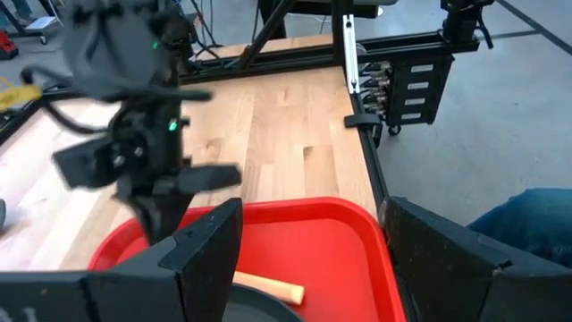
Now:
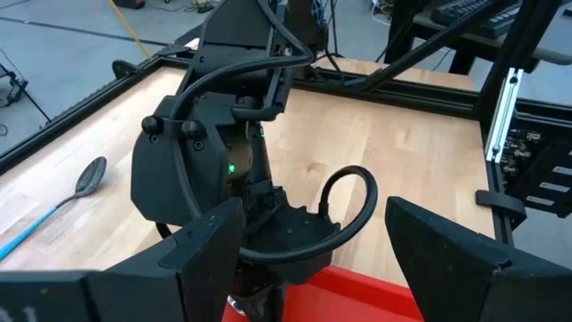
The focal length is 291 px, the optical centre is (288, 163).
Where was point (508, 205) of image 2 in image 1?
[368, 120]
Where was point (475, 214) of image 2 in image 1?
[344, 135]
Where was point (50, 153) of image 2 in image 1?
out of view
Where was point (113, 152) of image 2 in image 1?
[12, 195]
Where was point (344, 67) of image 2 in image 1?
[225, 54]
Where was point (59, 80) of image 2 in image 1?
out of view
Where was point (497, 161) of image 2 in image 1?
[357, 91]
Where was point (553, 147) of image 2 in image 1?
[399, 69]
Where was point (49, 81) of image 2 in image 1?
out of view
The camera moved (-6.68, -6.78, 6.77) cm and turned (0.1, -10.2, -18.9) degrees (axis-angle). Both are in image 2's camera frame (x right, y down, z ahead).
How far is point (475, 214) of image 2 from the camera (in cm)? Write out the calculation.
Match in image 1: (344, 135)
Lens distortion: small
Without the rotation = (344, 135) rotated by (-0.1, 10.2, 18.9) degrees = (406, 164)
Disparity in x = 406 - 475 = -69 px
Pixels from centre = 406 - 288 = 118 px
Depth = (focal length * move right - pixels from centre * move ahead) / disparity = (291 * (-6.68) - 118 * 6.77) / (-69) = (-1943.88 - 798.86) / (-69) = -2742.74 / (-69) = 39.7 cm
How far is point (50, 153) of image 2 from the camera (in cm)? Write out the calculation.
Match in image 1: out of view, so can't triangulate
Depth: about 50.3 cm
